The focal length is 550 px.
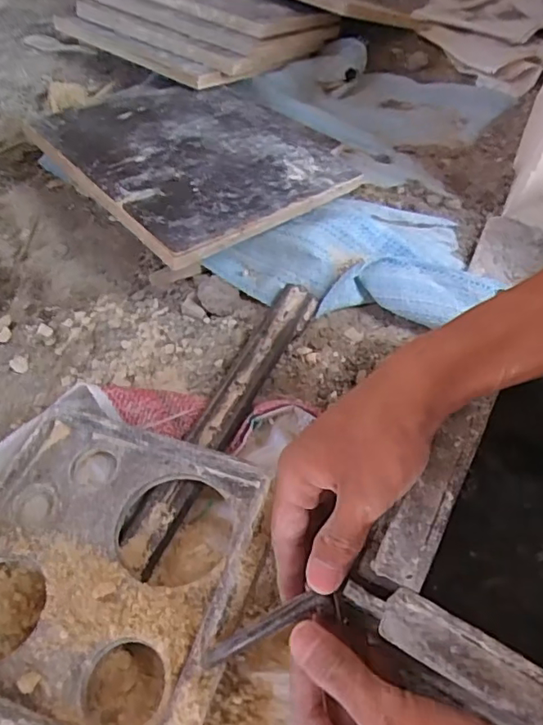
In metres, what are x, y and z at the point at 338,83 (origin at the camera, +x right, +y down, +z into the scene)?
(0.090, -0.371, 0.735)

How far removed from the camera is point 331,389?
475 millimetres

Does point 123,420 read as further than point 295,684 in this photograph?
Yes

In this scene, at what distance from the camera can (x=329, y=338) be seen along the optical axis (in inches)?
19.79

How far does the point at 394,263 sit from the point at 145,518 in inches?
12.19

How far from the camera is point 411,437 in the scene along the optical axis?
276 mm

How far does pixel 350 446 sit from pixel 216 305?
259mm

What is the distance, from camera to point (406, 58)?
81.9 cm

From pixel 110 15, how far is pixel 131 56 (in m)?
0.06

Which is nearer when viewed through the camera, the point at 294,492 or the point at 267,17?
the point at 294,492

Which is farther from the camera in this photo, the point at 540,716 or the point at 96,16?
the point at 96,16

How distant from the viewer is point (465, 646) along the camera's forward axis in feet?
0.81

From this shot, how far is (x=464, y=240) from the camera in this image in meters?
0.58

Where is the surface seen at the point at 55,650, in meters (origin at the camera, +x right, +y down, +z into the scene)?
(-0.122, 0.163, 0.312)

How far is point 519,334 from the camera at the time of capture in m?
0.27

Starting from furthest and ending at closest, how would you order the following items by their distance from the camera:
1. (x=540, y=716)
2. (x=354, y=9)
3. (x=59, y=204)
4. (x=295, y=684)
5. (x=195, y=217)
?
(x=354, y=9)
(x=59, y=204)
(x=195, y=217)
(x=295, y=684)
(x=540, y=716)

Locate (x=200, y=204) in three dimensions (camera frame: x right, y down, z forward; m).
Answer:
(-0.064, -0.143, 0.500)

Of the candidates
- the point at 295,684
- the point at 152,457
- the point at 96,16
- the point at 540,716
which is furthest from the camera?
the point at 96,16

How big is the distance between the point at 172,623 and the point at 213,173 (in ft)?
1.30

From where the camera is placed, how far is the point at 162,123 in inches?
22.71

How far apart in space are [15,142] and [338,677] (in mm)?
639

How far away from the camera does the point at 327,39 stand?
74.7 cm

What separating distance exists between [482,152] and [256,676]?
638 mm
